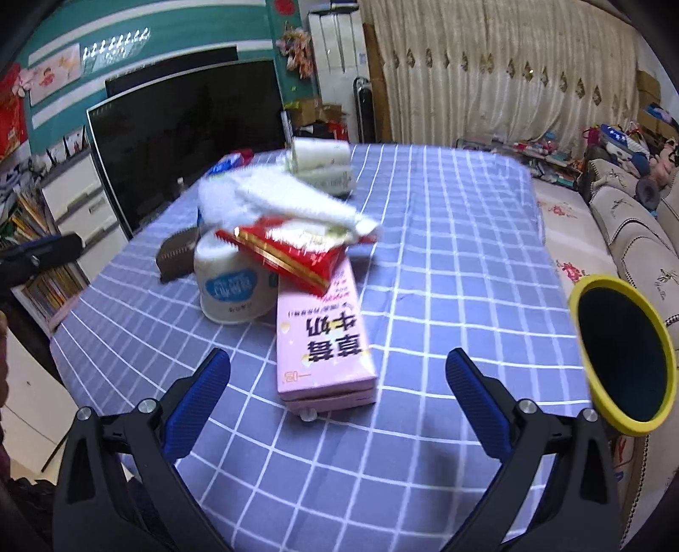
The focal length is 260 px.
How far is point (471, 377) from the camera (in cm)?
8.1
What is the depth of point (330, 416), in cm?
13.5
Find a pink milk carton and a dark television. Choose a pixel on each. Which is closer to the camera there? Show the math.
Pink milk carton: pixel (326, 368), depth ≈ 12.1 cm
Dark television: pixel (161, 133), depth ≈ 114.4 cm
Comparison: 12.1 < 114.4
Closer to the camera: pink milk carton
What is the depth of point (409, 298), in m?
0.194
